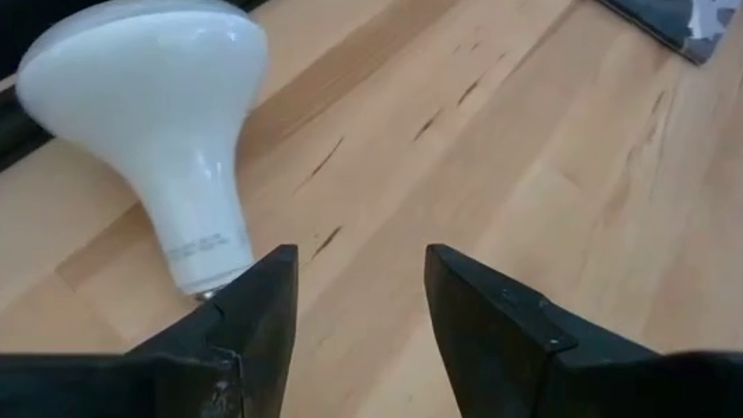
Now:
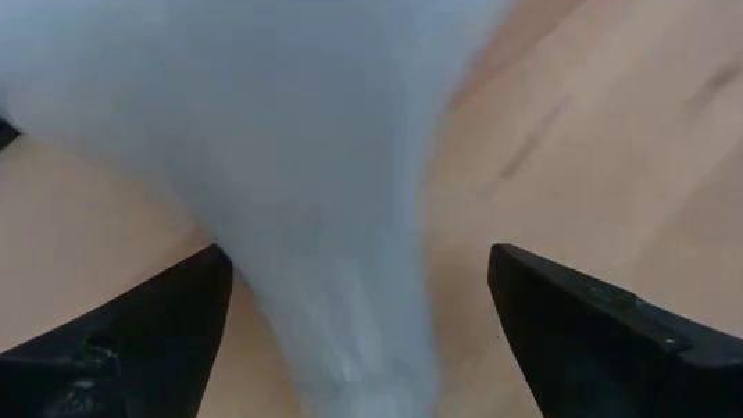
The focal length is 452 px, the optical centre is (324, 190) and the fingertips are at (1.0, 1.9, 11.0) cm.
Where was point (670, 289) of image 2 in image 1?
[400, 245]
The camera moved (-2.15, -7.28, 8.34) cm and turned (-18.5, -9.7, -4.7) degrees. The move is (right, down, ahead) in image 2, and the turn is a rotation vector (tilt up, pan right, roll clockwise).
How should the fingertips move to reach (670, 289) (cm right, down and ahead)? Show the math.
Match in image 1: (400, 245)
Lens distortion: small
Without the rotation = (400, 245) rotated by (18.5, 9.7, 4.7) degrees = (485, 106)
Disparity in x = 485 − 670 = -185 px
Pixels from centre = 485 − 324 = 161 px
Depth = (focal length × move right − pixels from centre × move ahead) / disparity = (452 × (-2.15) − 161 × 8.34) / (-185) = (-971.8 − 1342.74) / (-185) = -2314.54 / (-185) = 12.5 cm
Right of the camera = (x − centre x) × depth / focal length = (670 − 324) × 12.5 / 452 = 9.6 cm
Down from the camera = (y − centre y) × depth / focal length = (289 − 190) × 12.5 / 452 = 2.7 cm
Offset = (right, down, depth) − fingertips = (9.6, 2.7, 12.5) − (1.0, 1.9, 11.0) = (8.6, 0.8, 1.5) cm
Between the fingers? no
